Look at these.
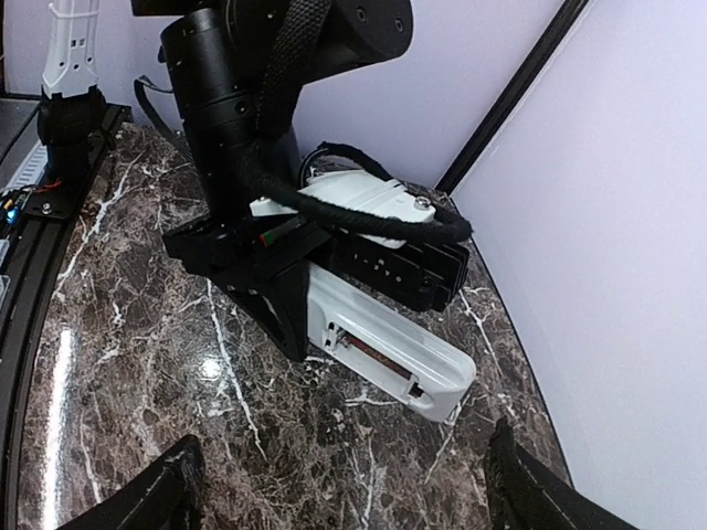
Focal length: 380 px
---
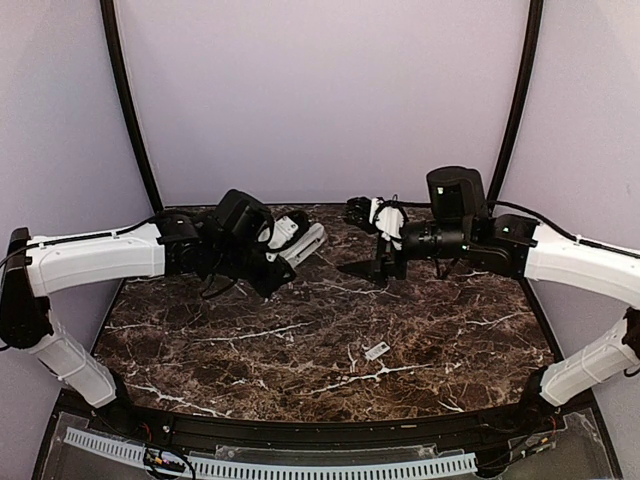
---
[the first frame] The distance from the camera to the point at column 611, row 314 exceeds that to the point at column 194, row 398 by 14.4 cm.
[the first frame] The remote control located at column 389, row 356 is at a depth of 17.9 cm.
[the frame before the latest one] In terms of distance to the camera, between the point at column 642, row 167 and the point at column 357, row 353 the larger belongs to the point at column 642, row 167.
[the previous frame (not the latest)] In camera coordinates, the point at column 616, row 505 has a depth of 39.4 cm.
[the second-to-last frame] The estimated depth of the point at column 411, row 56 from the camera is 63.3 cm.
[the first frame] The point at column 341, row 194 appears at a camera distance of 16.6 cm.
